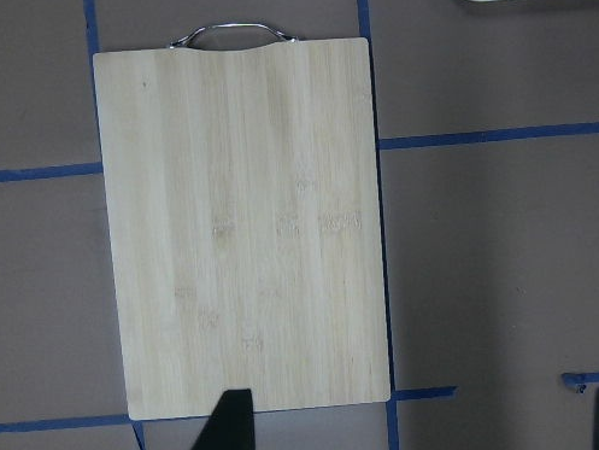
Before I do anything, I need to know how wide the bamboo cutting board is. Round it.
0.24 m
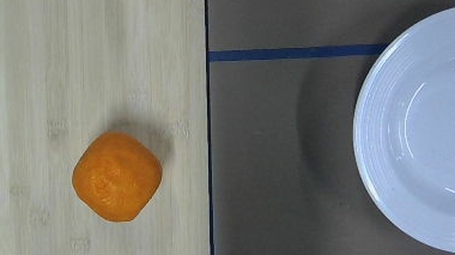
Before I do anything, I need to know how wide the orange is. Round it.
0.07 m
